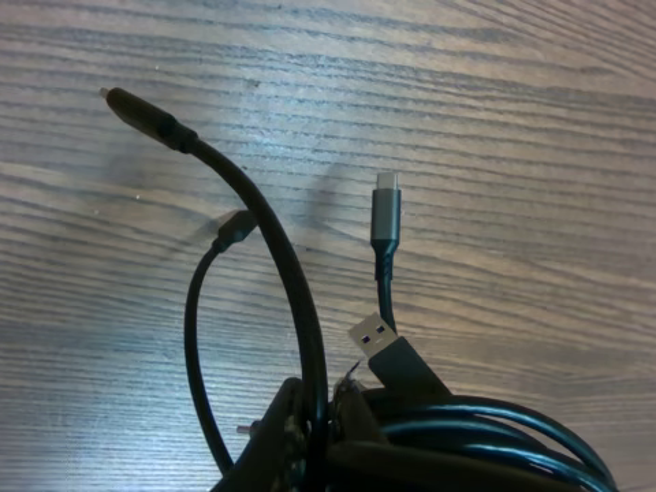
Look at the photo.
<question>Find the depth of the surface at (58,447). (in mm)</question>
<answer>222 mm.</answer>
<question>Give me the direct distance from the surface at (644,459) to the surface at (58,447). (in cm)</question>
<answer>41.2 cm.</answer>
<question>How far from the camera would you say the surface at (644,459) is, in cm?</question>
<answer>34.7 cm.</answer>
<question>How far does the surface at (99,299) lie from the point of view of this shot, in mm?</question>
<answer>212 mm.</answer>
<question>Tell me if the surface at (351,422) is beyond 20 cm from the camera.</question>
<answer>Nope.</answer>
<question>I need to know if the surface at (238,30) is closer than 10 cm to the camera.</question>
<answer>Nope.</answer>
